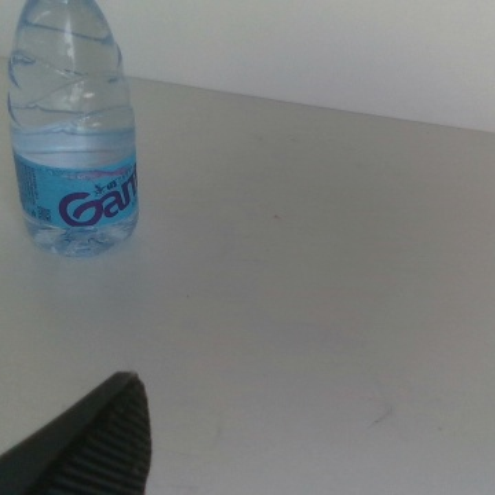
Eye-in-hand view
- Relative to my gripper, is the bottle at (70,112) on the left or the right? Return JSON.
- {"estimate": "left"}
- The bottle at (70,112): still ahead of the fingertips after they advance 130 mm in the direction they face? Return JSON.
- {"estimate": true}
